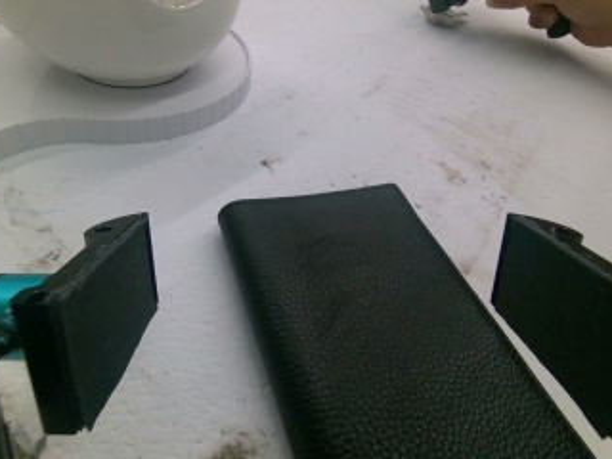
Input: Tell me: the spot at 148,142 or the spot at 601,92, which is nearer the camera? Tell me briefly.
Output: the spot at 148,142
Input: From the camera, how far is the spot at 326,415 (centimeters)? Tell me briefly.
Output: The depth is 13.1 centimeters.
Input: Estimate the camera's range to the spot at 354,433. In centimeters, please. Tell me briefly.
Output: Close to 12.9 centimeters.
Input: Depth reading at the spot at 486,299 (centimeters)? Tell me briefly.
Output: It's 20.1 centimeters away.
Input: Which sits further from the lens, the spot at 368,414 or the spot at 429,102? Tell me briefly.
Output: My answer is the spot at 429,102.
